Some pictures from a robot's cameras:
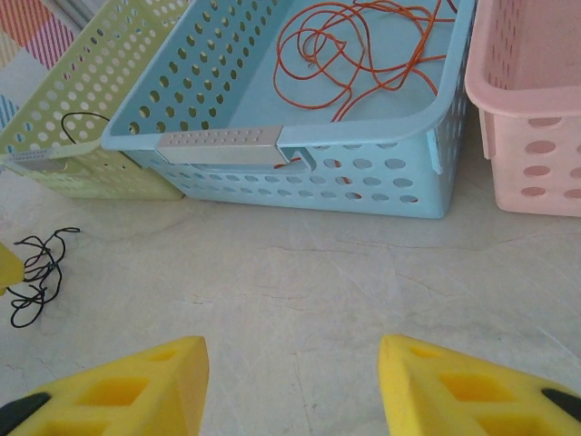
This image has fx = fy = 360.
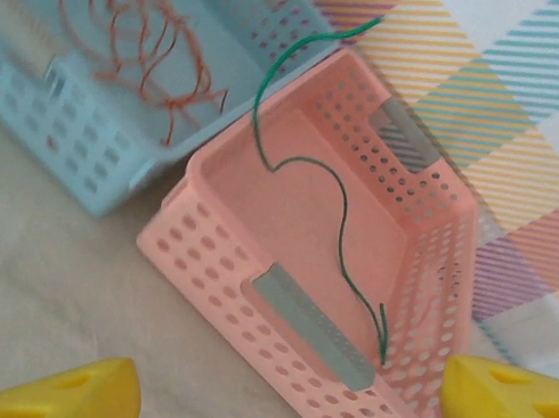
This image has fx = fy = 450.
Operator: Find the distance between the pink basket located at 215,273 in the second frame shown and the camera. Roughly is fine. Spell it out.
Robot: Two hundred forty-six millimetres
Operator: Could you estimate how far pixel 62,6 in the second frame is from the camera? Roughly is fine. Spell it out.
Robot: Three hundred twenty millimetres
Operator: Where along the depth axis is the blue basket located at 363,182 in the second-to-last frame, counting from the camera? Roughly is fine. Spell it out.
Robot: One hundred seventy-three millimetres
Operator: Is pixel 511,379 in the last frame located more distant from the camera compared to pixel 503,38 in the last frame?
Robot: No
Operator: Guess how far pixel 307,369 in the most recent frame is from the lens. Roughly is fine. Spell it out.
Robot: Two hundred fifty-three millimetres
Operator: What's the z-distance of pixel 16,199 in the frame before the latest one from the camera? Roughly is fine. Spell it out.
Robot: Four hundred sixty-three millimetres
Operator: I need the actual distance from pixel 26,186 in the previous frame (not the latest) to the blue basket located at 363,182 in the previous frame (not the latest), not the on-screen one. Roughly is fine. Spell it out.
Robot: Four hundred eighty-six millimetres
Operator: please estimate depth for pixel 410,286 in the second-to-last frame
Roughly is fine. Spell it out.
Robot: One hundred seventy-seven millimetres
